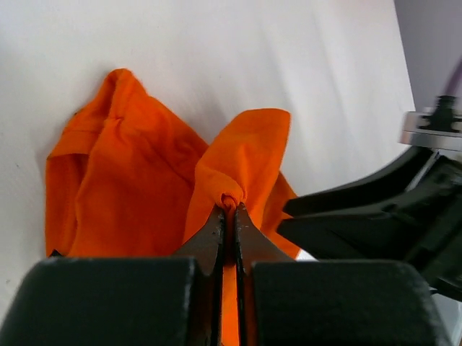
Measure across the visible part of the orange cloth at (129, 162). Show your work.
Physical size: about 15.4 cm
Edge pixels: (47, 162), (280, 163)
Size in pixels = sqrt((280 - 47)^2 + (163 - 162)^2) = 233 px
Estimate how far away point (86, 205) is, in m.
0.193
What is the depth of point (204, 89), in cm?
26.2
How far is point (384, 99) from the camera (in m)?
0.487
